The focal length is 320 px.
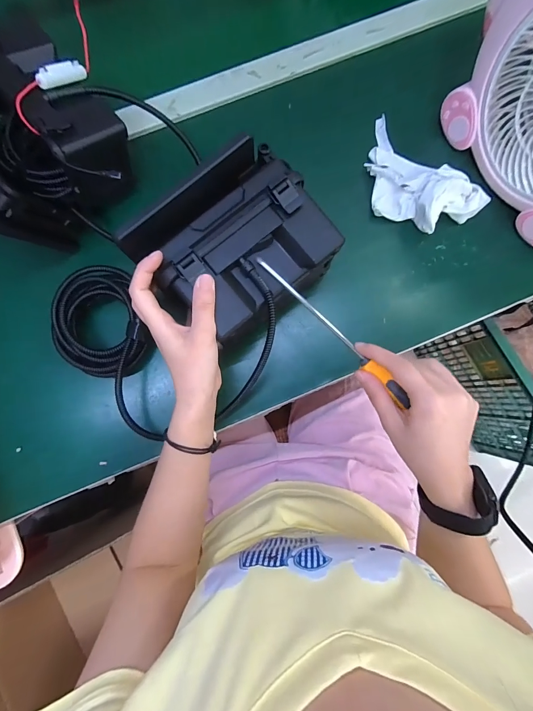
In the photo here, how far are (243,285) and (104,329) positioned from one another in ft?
0.696

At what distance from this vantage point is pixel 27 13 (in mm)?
605

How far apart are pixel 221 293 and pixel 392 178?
0.282m

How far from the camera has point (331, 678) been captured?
173 mm

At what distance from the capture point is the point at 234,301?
1.018 feet

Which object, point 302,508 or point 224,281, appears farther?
point 302,508

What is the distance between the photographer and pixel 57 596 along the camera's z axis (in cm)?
97.3

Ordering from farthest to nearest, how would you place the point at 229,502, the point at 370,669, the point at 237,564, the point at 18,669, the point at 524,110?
1. the point at 18,669
2. the point at 229,502
3. the point at 524,110
4. the point at 237,564
5. the point at 370,669

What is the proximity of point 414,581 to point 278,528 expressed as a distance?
0.601 ft

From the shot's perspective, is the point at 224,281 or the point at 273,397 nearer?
the point at 224,281

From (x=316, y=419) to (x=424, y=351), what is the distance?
65.4cm

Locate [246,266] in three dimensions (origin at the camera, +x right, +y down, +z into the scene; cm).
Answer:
(-1.9, -8.6, 31.2)

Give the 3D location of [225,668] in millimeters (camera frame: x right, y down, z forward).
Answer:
(-24, 180, 186)

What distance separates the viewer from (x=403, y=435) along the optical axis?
0.948ft

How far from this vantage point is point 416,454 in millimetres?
284

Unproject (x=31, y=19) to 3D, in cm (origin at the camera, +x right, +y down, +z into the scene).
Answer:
(-43.9, -62.8, 60.4)

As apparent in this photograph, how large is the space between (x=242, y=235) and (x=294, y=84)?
287mm

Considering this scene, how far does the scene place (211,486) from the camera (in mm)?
475

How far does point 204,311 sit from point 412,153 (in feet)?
1.282

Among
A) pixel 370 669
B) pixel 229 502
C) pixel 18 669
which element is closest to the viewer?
pixel 370 669

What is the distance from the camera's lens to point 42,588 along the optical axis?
0.916 metres

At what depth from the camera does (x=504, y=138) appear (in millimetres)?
375

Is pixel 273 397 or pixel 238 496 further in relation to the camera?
pixel 238 496
